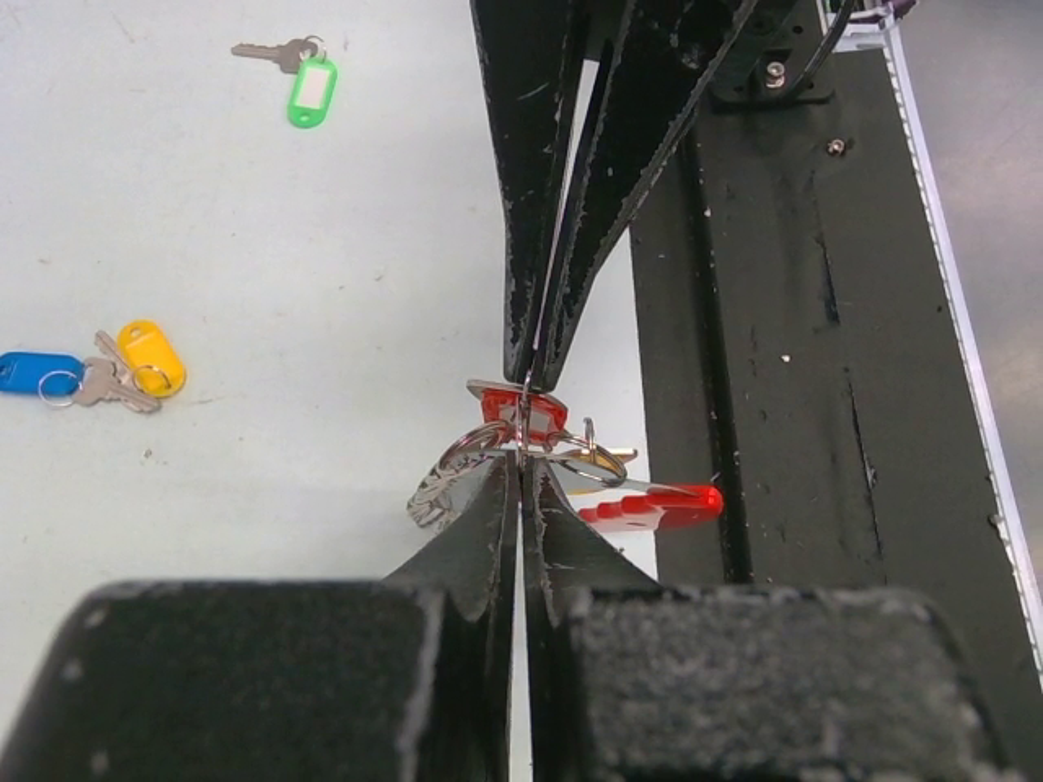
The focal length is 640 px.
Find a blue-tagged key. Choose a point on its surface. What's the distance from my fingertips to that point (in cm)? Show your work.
Where the fingertips would meet: at (519, 471), depth ~ 14.9 cm
Blue-tagged key: at (26, 373), depth ~ 31.9 cm
Forward = object depth - fingertip depth = 31.9 - 14.9 = 17.0 cm
Right of the fingertips ~ -25.2 cm
Down from the fingertips ~ -2.9 cm
Total distance = sqrt(forward**2 + right**2 + down**2) = sqrt(17.0**2 + (-25.2)**2 + (-2.9)**2) = 30.5 cm
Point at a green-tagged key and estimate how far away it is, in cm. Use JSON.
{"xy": [316, 77], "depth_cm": 37.5}
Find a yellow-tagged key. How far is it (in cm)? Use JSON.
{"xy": [160, 375], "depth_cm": 31.7}
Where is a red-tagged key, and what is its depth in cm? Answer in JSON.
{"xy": [660, 509], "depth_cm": 19.0}
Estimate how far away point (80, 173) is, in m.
0.363
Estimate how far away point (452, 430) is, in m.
0.314
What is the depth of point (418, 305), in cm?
33.4
